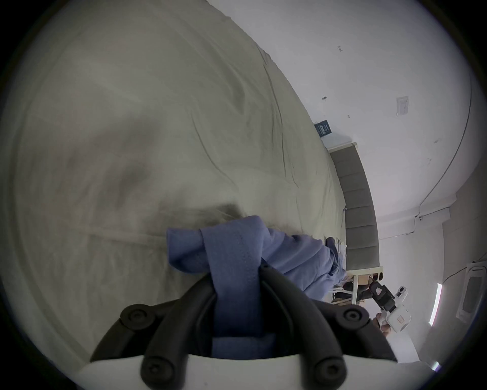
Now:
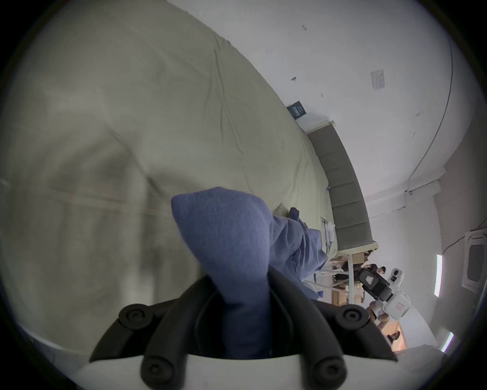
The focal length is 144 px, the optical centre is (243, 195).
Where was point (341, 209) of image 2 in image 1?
[354, 231]
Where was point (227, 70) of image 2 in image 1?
[276, 89]
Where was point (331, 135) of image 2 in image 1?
[353, 157]
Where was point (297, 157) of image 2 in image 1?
[325, 180]
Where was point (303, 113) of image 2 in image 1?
[329, 131]
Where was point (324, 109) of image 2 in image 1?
[349, 130]
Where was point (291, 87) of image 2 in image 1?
[321, 105]
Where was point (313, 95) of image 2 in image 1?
[341, 115]
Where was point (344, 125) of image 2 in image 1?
[365, 147]
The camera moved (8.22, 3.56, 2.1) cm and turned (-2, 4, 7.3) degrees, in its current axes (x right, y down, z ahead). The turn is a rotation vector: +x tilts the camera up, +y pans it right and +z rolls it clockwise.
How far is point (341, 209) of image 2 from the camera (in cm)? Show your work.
Match in image 1: (354, 231)
Lens distortion: too large to triangulate
Depth ≈ 92.7 cm
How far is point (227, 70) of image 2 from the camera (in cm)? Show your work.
Match in image 1: (276, 89)
Lens distortion: too large to triangulate
Depth ≈ 33.5 cm
